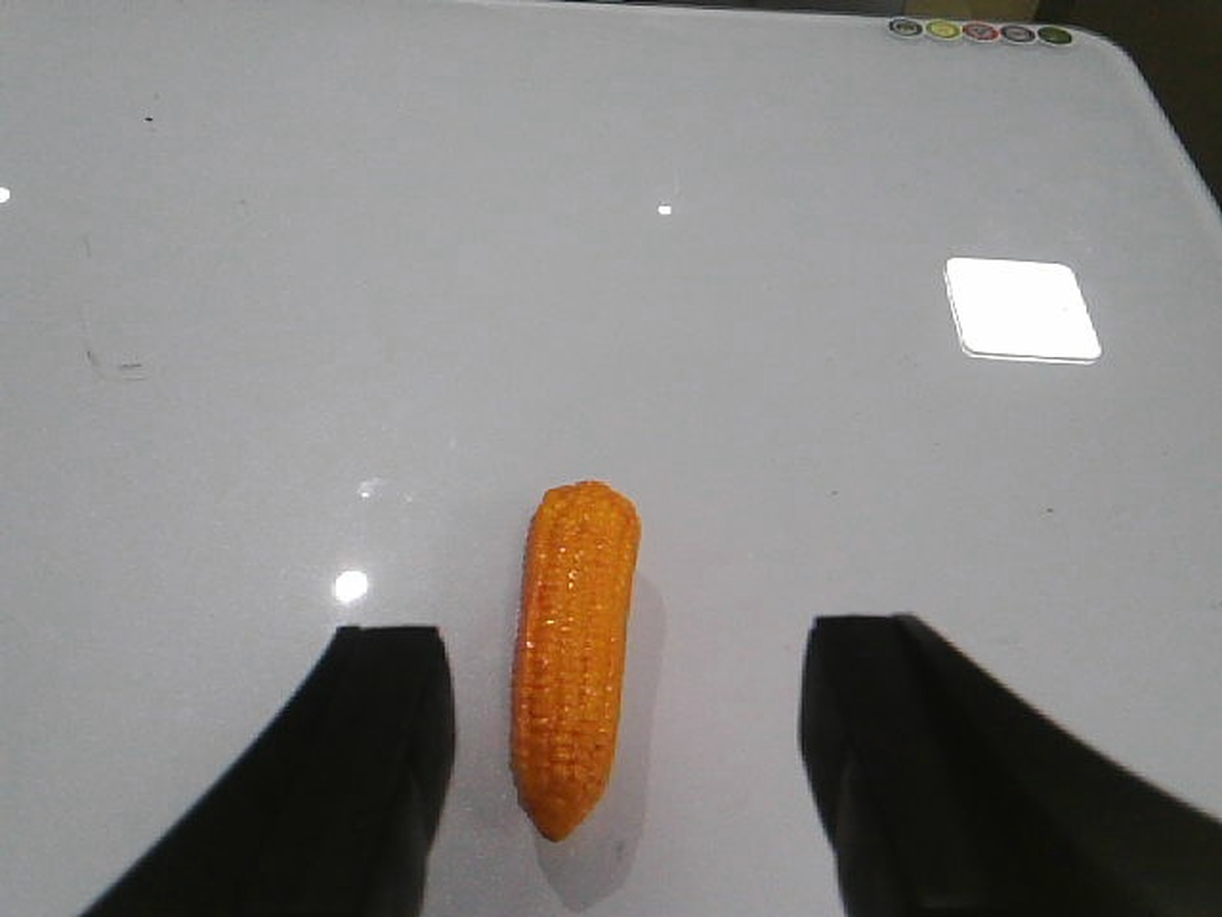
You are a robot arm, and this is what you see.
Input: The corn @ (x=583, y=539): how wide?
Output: Roughly 3.9 cm.
